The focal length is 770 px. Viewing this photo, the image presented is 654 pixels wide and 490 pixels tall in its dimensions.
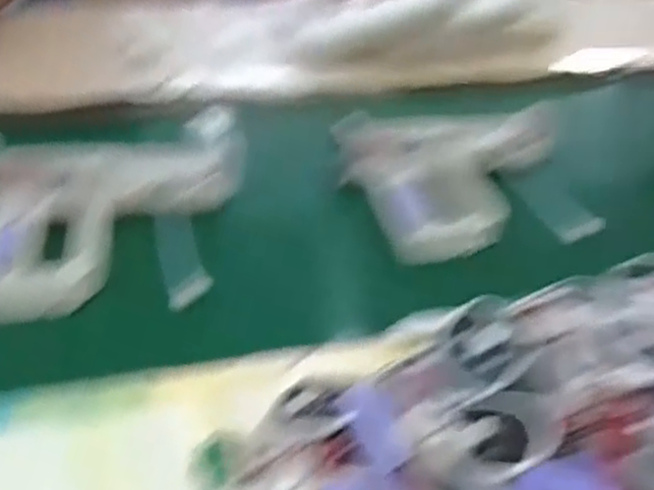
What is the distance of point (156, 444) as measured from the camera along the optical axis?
0.435 metres

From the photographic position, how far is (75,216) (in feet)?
1.959

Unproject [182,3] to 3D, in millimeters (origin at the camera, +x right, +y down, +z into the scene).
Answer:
(-226, -378, 1197)

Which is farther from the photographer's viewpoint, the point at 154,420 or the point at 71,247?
the point at 71,247

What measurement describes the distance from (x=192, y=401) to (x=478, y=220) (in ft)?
0.969

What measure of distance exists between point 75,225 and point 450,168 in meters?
0.346

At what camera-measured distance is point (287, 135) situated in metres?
0.705

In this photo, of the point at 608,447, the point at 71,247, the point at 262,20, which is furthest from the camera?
the point at 262,20

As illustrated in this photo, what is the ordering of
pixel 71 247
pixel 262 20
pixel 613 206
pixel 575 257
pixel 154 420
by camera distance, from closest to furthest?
1. pixel 154 420
2. pixel 71 247
3. pixel 575 257
4. pixel 613 206
5. pixel 262 20

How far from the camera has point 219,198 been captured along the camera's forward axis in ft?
2.134

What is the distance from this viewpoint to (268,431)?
447mm

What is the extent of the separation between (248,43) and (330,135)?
41.3 centimetres

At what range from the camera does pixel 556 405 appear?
42.5 cm

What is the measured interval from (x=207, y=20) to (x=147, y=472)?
2.810ft

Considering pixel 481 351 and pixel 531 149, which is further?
pixel 531 149

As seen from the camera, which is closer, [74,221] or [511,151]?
[74,221]

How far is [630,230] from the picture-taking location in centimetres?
73.9

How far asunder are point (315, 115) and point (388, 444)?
389 mm

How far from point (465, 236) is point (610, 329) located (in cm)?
19.3

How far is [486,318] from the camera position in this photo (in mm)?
472

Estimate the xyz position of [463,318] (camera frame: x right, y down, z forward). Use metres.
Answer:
(0.081, 0.044, 0.467)

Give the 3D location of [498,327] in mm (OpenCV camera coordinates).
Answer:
(103, 50, 470)

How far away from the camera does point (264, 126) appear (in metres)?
0.703
